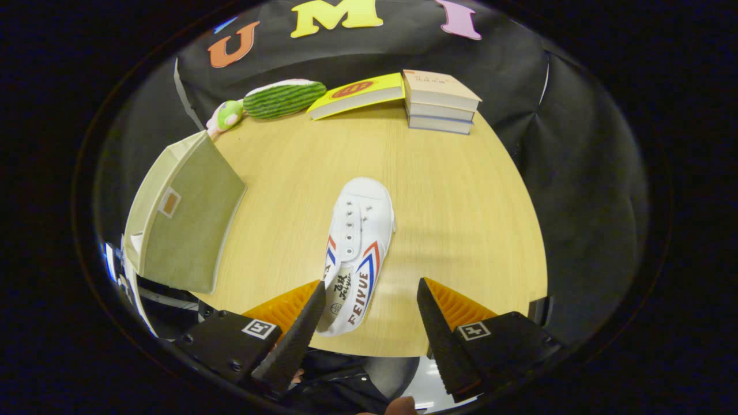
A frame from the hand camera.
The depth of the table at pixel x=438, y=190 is 31.2 cm.
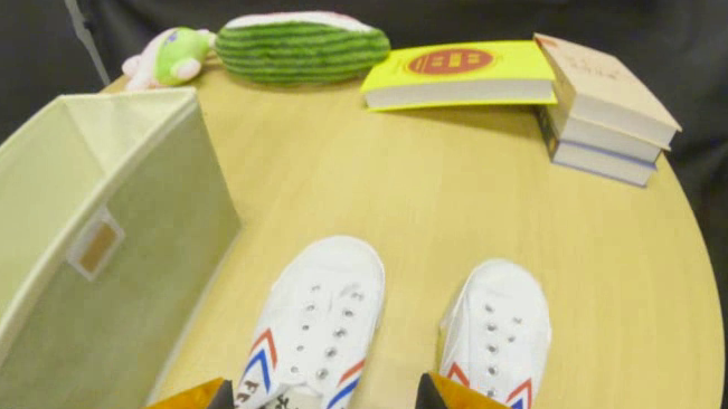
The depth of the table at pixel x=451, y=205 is 37.7 cm.
